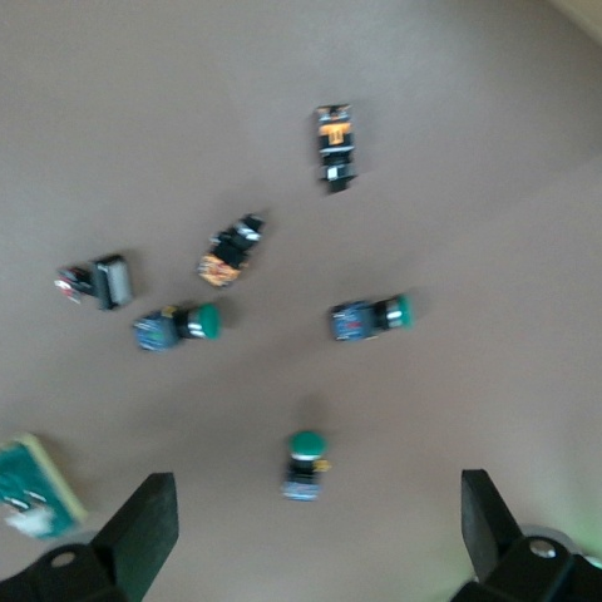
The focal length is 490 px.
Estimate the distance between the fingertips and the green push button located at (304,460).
0.40 metres
